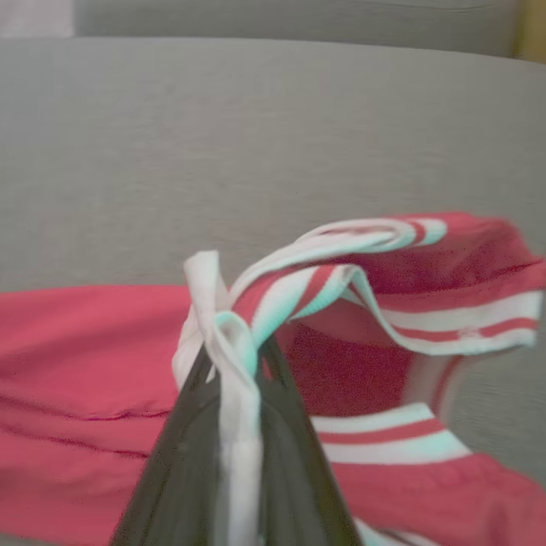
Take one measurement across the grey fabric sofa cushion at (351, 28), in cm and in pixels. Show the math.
Real size ≈ 55.1 cm
Edges: (74, 28), (516, 28)
Size in the image = 516 - 74 = 442 px
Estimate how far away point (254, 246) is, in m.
0.253
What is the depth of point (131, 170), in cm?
28.3
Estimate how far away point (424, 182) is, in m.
0.263
